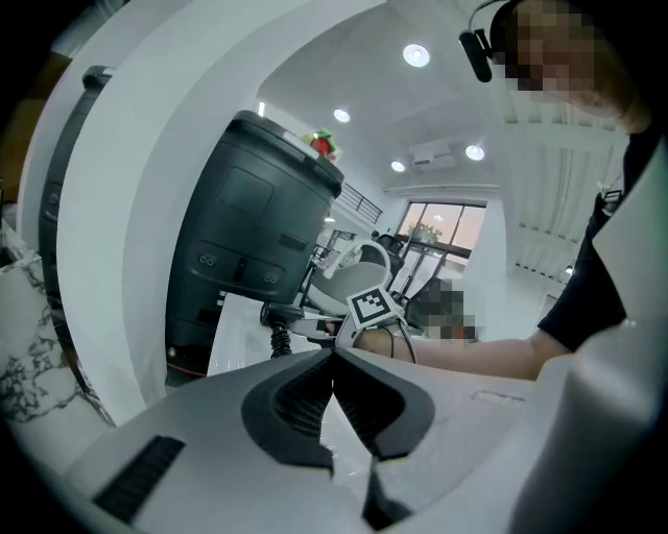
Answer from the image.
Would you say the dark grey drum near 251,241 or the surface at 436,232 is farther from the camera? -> The surface at 436,232
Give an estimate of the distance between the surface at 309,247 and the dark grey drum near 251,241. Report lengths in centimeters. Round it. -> 24 cm
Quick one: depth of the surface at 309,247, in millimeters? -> 658 mm
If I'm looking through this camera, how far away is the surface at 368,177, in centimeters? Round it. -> 620 cm
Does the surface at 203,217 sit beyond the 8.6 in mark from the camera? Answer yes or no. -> Yes
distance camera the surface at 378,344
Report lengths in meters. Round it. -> 0.21 m
